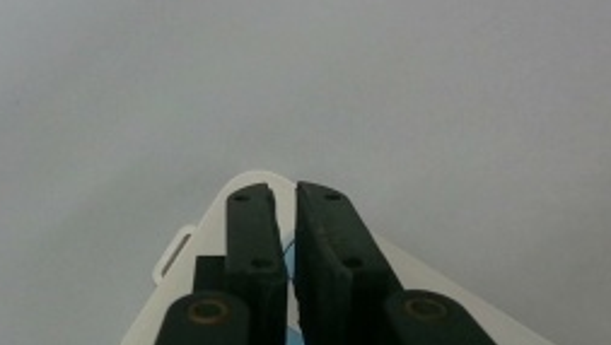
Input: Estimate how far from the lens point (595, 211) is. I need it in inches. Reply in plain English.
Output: The distance from the camera to point (595, 211) is 6.5 inches.
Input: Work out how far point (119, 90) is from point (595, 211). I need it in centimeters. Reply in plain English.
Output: The distance from point (119, 90) to point (595, 211) is 15.4 centimeters.
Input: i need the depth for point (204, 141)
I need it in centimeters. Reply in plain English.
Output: Looking through the camera, point (204, 141) is about 17.0 centimeters away.
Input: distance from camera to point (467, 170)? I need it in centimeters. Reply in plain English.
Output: The distance from the camera to point (467, 170) is 16.8 centimeters.
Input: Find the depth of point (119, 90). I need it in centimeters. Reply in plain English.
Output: Point (119, 90) appears at a camera distance of 17.3 centimeters.
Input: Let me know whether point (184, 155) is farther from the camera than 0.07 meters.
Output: Yes
